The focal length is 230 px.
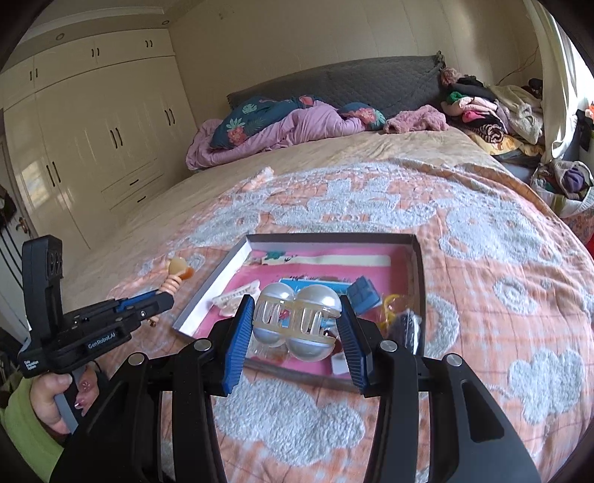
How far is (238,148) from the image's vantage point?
1502mm

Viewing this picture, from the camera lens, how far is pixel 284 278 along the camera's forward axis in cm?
35.3

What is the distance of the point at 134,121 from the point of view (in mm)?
1725

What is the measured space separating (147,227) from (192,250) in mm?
534

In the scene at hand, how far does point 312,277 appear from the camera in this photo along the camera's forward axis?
0.34 metres

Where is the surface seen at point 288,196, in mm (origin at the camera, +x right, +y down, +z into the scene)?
(-25, -130, 651)

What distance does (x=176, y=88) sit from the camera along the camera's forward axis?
6.993ft

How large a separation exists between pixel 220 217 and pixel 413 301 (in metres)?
0.57

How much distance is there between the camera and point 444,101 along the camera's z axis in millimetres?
1328

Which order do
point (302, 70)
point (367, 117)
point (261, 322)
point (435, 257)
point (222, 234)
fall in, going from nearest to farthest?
point (261, 322) < point (435, 257) < point (222, 234) < point (367, 117) < point (302, 70)

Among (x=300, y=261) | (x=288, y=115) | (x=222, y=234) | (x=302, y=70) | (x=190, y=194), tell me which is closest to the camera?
(x=300, y=261)

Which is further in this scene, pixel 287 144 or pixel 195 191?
pixel 287 144

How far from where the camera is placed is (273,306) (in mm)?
106

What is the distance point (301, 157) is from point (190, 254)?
0.79m

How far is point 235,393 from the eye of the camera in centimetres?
21.5

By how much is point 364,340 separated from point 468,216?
44.1 centimetres

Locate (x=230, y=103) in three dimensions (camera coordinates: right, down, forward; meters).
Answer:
(-0.720, -1.498, 2.097)

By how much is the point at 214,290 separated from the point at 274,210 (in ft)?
0.94

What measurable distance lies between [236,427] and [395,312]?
0.716 feet

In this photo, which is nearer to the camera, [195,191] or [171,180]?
[195,191]

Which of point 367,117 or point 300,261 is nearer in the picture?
point 300,261

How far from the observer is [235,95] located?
6.740ft

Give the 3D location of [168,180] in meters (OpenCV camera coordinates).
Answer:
(-1.475, -0.702, 2.278)
